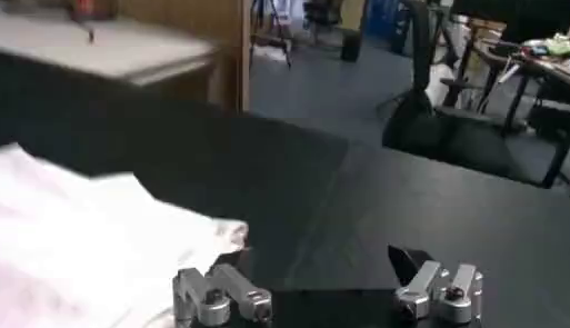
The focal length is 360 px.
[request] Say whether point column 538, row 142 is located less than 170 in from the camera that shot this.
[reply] Yes
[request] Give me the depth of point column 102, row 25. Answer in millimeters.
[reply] 1240 mm
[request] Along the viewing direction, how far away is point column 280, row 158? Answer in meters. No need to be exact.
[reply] 0.50 m
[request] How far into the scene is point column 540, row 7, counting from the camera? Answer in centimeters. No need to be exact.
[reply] 272 cm
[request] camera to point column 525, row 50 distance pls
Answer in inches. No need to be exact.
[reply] 74 in
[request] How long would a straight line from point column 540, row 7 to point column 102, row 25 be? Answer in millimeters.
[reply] 3106 mm
